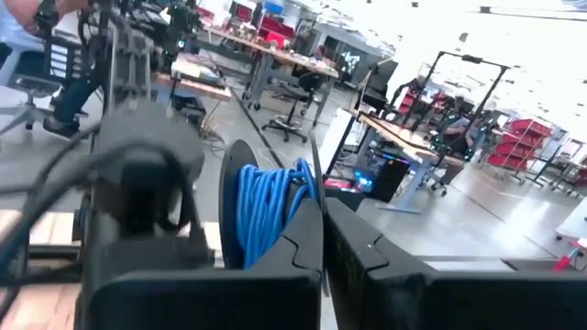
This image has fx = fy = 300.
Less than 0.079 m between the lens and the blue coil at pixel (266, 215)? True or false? False
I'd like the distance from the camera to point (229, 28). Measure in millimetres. Around 4530 mm.
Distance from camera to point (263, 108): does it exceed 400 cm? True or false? True
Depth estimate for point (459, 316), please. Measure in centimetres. Looks like 3.4 cm.
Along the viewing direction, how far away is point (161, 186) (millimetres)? Estimated at 181 mm.
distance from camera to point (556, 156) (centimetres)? I'd say 509.5 cm.
